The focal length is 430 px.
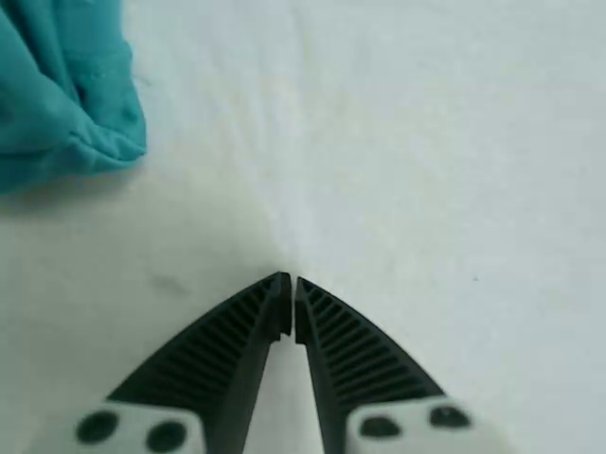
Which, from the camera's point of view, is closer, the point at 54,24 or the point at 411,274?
the point at 54,24

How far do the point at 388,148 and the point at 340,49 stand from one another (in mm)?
32

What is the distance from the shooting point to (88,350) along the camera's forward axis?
129 mm

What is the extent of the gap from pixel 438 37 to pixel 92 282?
12.5 cm

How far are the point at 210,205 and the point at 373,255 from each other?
5.2cm

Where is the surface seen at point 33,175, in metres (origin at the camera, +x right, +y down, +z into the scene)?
(-0.072, -0.013, 0.110)

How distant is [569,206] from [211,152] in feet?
0.374

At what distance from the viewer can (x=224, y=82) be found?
121 millimetres

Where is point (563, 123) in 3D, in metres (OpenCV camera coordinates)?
(0.079, -0.033, 0.134)

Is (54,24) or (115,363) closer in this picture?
(54,24)

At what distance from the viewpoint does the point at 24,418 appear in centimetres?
12.9

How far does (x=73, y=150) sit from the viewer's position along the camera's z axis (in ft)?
0.347

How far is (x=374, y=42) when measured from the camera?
0.408 feet

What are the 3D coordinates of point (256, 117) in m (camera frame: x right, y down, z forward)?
(-0.016, -0.032, 0.123)

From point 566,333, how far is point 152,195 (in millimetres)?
140

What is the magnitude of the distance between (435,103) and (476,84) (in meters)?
0.014

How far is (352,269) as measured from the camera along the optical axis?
0.443 ft

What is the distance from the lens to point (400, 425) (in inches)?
2.91

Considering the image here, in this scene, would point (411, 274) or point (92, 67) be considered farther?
point (411, 274)

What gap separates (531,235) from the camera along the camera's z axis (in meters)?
0.137

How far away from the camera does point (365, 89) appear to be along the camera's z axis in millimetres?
126
